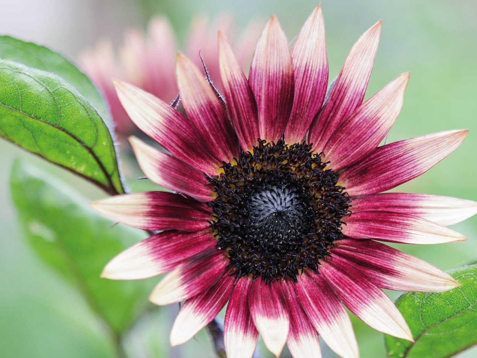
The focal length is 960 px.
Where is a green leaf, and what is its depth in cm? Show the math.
Pixel: (78, 244)
Edges: (14, 165), (136, 317)
Apparent size = √((136 - 14)² + (317 - 165)²) = 195 px
Physical size ≈ 7.0 cm
Distance from the camera = focal length · physical size / apparent size = 960 · 7.0 / 195 = 34.5 cm
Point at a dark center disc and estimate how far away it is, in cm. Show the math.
Pixel: (278, 210)
Edges: (241, 276), (310, 149)
Apparent size = √((310 - 241)² + (276 - 149)²) = 145 px
Physical size ≈ 4.3 cm
Distance from the camera = focal length · physical size / apparent size = 960 · 4.3 / 145 = 28.5 cm
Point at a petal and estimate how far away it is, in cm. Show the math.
Pixel: (307, 76)
Edges: (298, 140), (319, 3)
Apparent size = √((319 - 298)² + (140 - 3)²) = 139 px
Physical size ≈ 3.9 cm
Distance from the camera = focal length · physical size / apparent size = 960 · 3.9 / 139 = 26.9 cm
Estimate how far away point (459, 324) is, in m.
0.271
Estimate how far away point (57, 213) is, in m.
0.337
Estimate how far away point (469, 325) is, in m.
0.270
